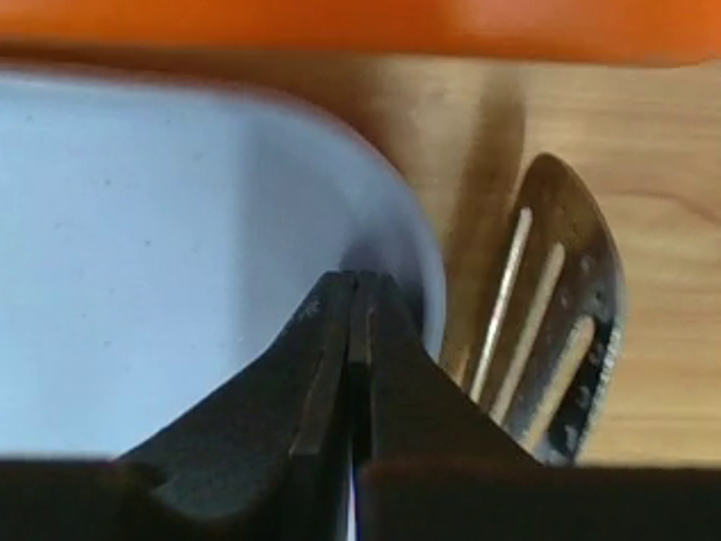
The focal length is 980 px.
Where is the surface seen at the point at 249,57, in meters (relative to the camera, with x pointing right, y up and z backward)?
(-0.016, 0.030, -0.136)

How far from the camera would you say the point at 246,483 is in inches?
3.00

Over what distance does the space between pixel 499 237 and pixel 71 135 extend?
0.066m

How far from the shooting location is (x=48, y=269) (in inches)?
5.73

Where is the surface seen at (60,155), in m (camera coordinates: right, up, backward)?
(-0.042, 0.016, -0.138)

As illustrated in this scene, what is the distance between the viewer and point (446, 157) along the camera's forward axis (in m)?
0.147

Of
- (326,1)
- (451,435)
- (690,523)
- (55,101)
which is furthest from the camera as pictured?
(55,101)

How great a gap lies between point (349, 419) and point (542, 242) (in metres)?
0.062

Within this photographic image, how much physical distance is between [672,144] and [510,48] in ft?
0.291

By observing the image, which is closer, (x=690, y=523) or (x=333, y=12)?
(x=690, y=523)

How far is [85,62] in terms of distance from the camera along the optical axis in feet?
0.440

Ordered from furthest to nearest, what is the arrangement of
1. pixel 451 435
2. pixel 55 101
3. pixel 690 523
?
pixel 55 101
pixel 451 435
pixel 690 523

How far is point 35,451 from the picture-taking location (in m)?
0.161

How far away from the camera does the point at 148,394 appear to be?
0.158 metres

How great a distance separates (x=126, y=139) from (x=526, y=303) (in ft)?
0.214

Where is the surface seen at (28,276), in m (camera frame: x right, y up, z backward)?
(-0.048, -0.001, -0.146)

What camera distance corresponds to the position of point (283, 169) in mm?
142

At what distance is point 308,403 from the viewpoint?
9.5 centimetres

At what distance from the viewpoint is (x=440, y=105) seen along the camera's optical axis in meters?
0.142

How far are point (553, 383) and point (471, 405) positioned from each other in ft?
0.223

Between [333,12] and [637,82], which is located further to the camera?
[637,82]
